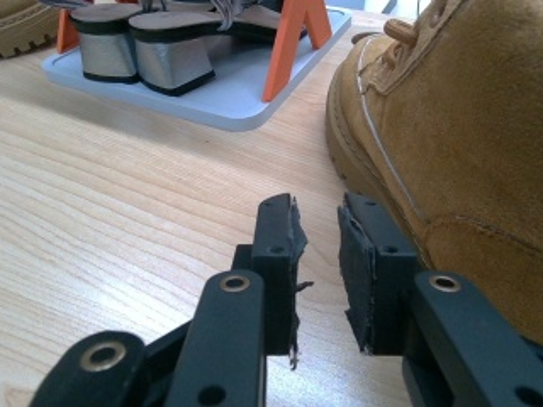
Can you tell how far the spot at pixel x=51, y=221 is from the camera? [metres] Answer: Approximately 0.234 m.
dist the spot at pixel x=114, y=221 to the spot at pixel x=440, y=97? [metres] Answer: Approximately 0.196 m.
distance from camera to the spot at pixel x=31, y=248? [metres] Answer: Approximately 0.220 m.
